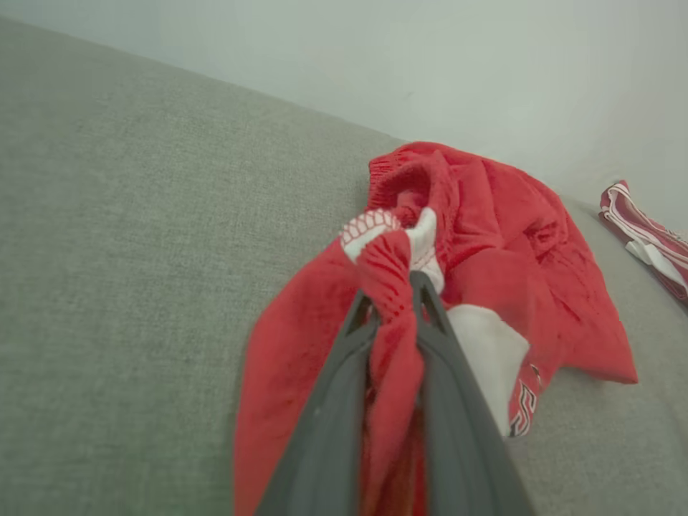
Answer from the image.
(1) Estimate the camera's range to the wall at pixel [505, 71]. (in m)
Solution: approx. 0.452 m
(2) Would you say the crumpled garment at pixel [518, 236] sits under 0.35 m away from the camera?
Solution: yes
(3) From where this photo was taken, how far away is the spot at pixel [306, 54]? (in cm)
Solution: approx. 42.2 cm
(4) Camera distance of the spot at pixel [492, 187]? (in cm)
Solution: approx. 18.1 cm
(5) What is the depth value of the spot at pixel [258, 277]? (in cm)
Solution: approx. 15.3 cm
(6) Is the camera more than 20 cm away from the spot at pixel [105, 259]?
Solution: no
